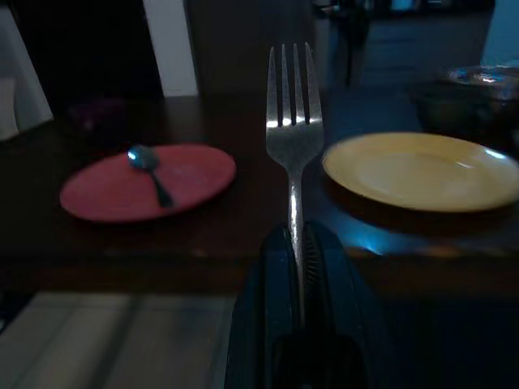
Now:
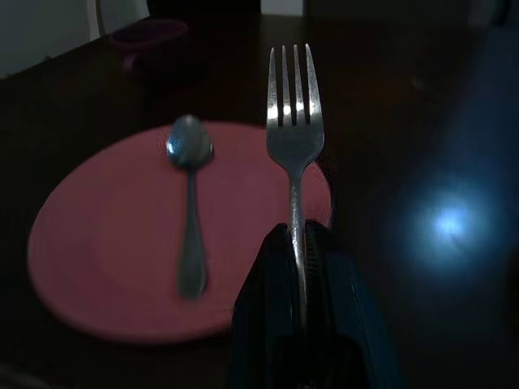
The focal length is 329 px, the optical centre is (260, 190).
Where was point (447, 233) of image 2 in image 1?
hidden
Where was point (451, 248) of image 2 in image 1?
hidden
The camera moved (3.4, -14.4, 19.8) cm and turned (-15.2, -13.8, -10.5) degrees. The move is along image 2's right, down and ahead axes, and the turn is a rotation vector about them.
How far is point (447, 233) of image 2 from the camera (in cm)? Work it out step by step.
Same point in image 1: hidden, so can't triangulate
Estimated depth: about 23.7 cm
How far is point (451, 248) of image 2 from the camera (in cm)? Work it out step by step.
Same point in image 1: hidden, so can't triangulate
Estimated depth: about 22.7 cm
